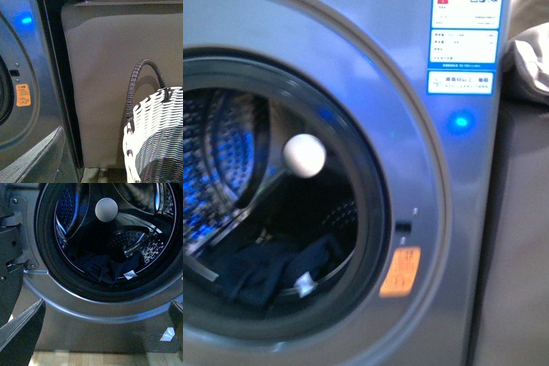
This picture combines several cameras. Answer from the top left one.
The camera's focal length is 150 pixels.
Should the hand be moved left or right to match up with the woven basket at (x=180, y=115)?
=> It's right for the woven basket at (x=180, y=115).
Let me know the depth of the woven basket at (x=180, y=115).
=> About 0.330 m.
